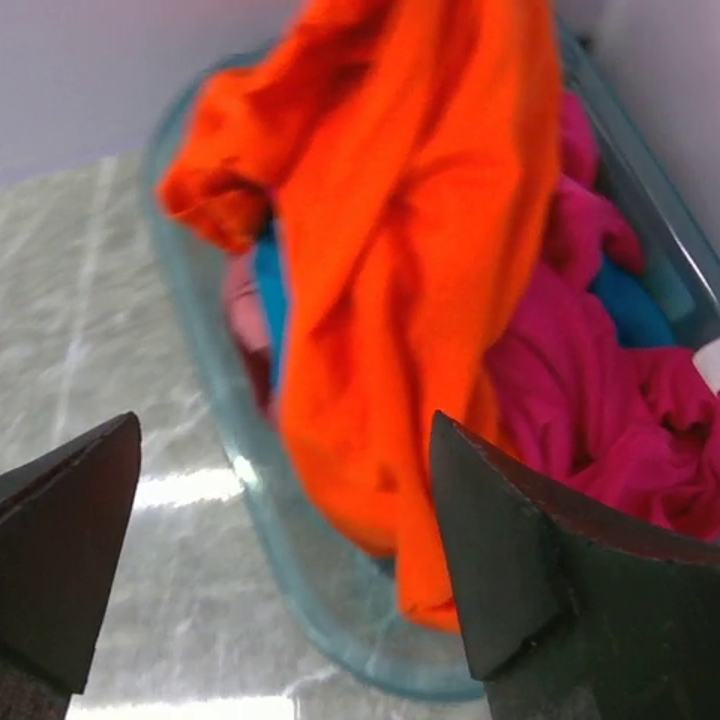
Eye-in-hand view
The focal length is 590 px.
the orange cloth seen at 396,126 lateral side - right
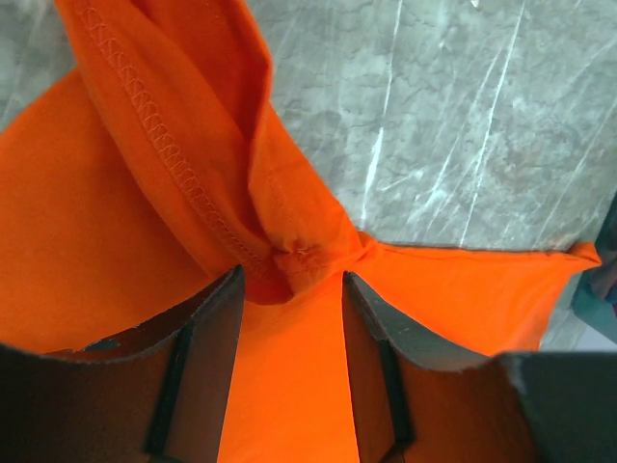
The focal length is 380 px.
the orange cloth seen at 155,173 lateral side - left
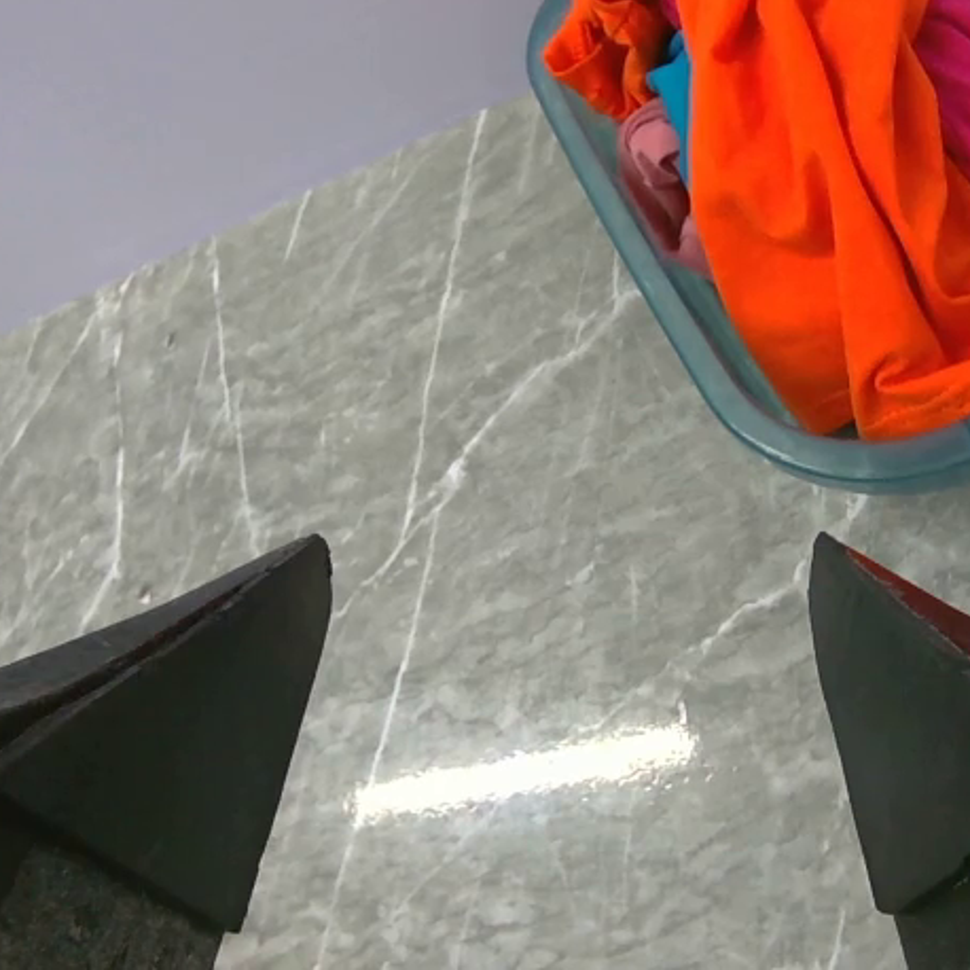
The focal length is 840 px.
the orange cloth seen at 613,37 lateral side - right
